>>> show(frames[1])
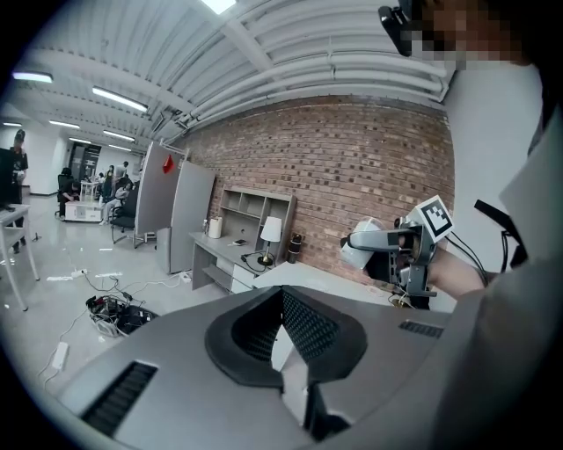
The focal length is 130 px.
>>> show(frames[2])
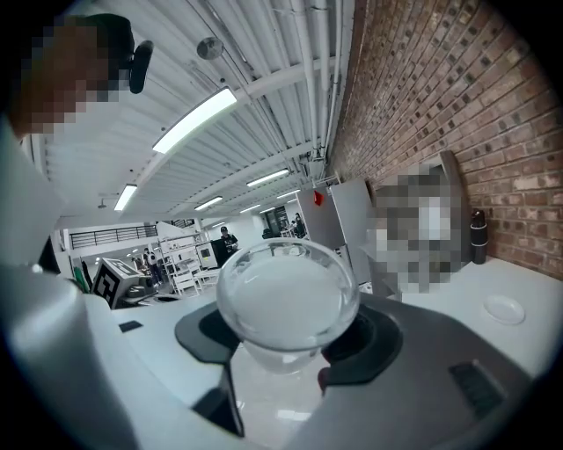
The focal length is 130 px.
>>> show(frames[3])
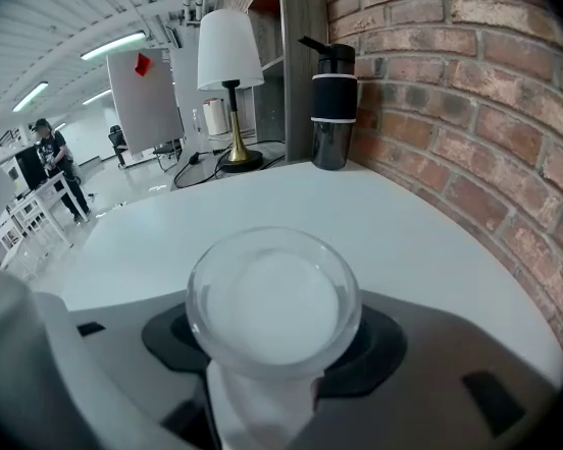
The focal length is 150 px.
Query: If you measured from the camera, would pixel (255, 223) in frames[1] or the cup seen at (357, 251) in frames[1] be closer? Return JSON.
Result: {"result": "cup seen at (357, 251) in frames[1]"}
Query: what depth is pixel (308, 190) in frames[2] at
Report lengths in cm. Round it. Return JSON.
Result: {"result_cm": 162}
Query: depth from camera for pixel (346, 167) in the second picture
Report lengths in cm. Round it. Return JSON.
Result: {"result_cm": 237}
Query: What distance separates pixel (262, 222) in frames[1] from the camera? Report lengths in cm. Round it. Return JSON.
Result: {"result_cm": 127}
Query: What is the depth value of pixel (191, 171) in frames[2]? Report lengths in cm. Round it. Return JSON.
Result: {"result_cm": 252}
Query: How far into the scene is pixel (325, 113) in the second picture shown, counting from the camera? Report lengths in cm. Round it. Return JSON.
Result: {"result_cm": 152}
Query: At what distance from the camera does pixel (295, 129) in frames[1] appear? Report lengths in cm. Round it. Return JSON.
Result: {"result_cm": 127}
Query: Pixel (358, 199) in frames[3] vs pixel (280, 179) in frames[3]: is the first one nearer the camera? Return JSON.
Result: {"result": true}
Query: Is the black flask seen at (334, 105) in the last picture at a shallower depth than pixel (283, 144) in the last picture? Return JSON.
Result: {"result": true}
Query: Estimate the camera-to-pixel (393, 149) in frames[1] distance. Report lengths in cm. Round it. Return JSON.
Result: {"result_cm": 86}
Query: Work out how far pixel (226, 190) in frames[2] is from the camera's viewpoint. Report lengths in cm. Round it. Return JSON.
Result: {"result_cm": 390}
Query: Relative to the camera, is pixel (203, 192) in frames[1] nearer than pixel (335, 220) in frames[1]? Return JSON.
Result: {"result": false}
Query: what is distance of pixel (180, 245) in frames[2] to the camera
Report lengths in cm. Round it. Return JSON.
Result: {"result_cm": 395}
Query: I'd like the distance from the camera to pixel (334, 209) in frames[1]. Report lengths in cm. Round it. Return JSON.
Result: {"result_cm": 110}
